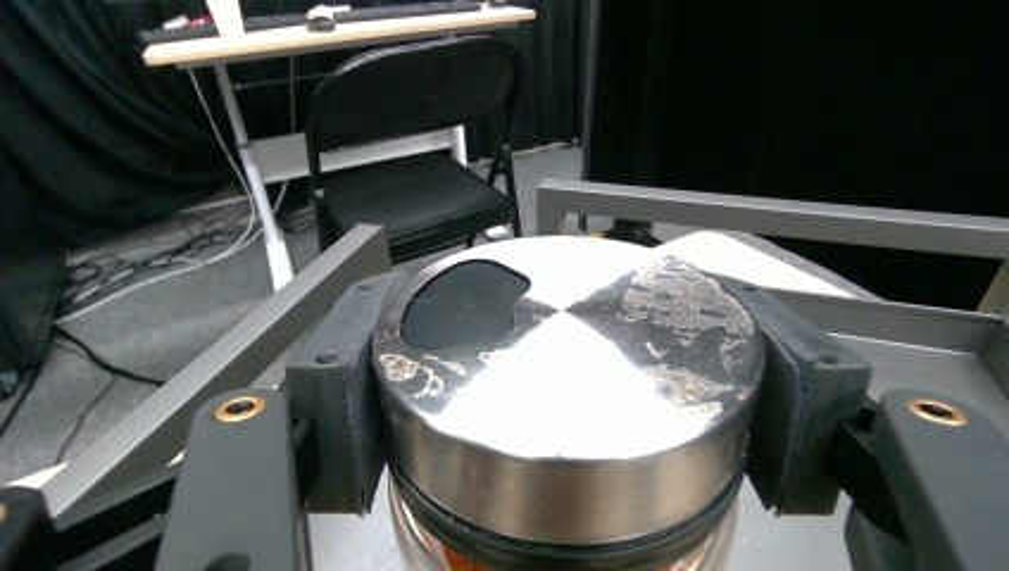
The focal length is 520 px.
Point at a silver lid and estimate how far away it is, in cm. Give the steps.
Position in the image: (569, 422)
Opposite edges: (381, 391), (755, 391)
Apparent span = 755 − 381 = 374 px
Physical span ≈ 5.0 cm
Distance from the camera = focal length × physical span / apparent span = 520 × 5.0 / 374 = 7.0 cm
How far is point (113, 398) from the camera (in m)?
1.328
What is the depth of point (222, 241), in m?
2.058
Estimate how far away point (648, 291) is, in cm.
9.0
